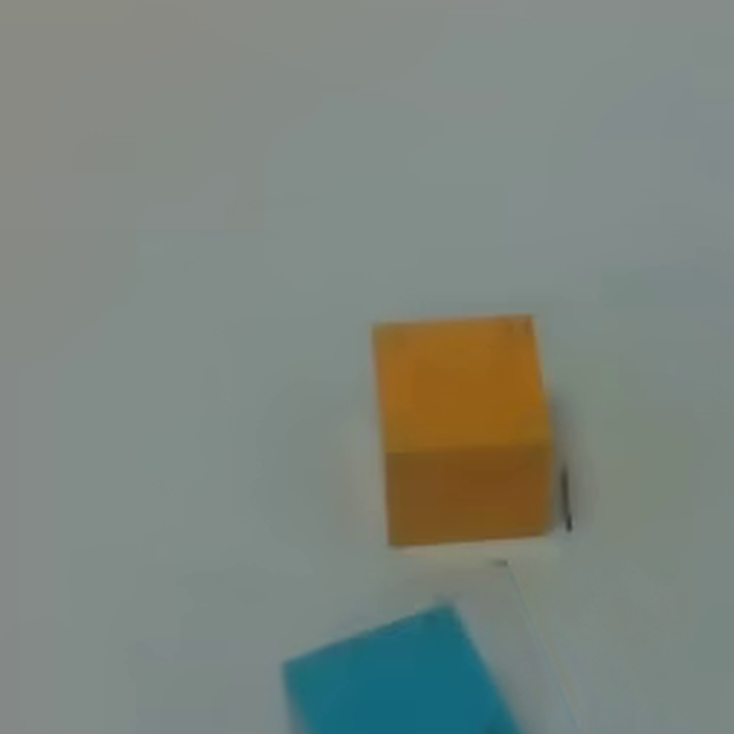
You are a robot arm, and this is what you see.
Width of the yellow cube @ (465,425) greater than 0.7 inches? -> Yes
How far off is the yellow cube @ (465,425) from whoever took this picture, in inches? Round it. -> 16 inches
